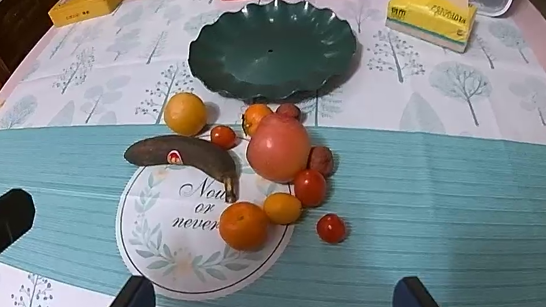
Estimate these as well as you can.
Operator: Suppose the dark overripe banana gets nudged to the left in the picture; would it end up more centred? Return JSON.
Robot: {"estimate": "no"}
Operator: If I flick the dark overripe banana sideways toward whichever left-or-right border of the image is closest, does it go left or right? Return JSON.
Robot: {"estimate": "left"}
